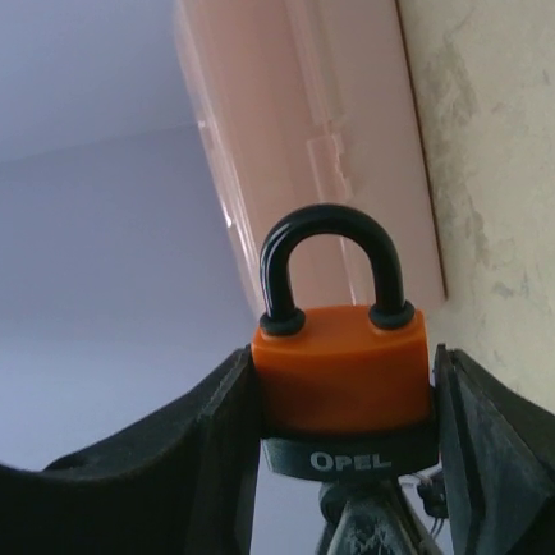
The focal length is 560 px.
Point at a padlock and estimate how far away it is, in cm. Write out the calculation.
Position in the image: (340, 356)
Edge pixels: (252, 352), (425, 333)
Span in pixels = √((425 - 252)² + (352 - 333)²) = 174 px
Physical span ≈ 4.1 cm
Depth = focal length · physical span / span in pixels = 560 · 4.1 / 174 = 13.2 cm
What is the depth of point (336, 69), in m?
0.541
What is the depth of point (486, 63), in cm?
45.5
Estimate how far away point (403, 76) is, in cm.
57.5
